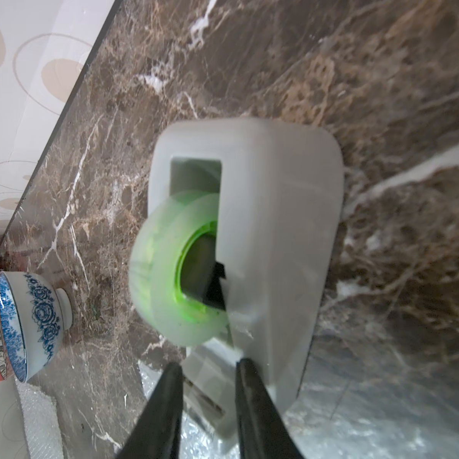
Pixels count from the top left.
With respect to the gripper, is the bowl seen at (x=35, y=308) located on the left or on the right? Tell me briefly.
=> Looks like left.
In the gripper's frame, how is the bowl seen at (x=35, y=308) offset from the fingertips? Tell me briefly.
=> Go 18.0cm to the left, 9.8cm down and 13.7cm forward.
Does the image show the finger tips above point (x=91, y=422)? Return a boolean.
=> True.
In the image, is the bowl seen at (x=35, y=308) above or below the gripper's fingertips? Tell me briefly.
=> The bowl seen at (x=35, y=308) appears above the gripper's fingertips in the image.
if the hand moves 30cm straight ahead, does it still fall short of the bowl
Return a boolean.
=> false
